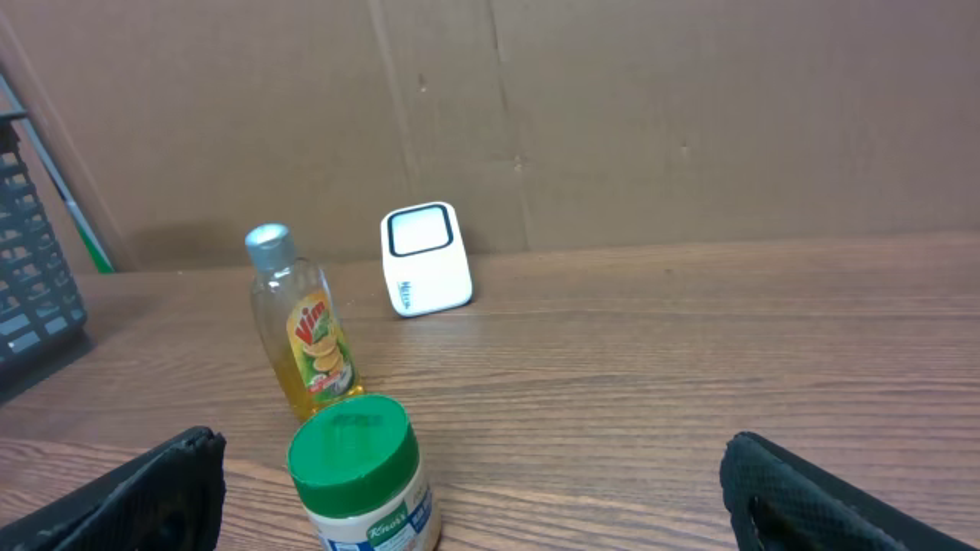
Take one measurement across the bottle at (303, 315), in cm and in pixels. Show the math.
Actual size ≈ 5.6 cm
Opposite edges: (260, 331), (332, 305)
Size in pixels = √((332 - 260)² + (331 - 305)²) = 77 px
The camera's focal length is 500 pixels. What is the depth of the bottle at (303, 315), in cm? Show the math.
Distance from the camera = focal length × actual size / size in pixels = 500 × 5.6 / 77 = 36.4 cm
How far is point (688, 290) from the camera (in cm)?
49.6
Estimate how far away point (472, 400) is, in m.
0.403
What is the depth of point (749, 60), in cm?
48.8
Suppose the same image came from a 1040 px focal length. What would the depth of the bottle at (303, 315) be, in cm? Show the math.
Distance from the camera = focal length × actual size / size in pixels = 1040 × 5.6 / 77 = 75.6 cm
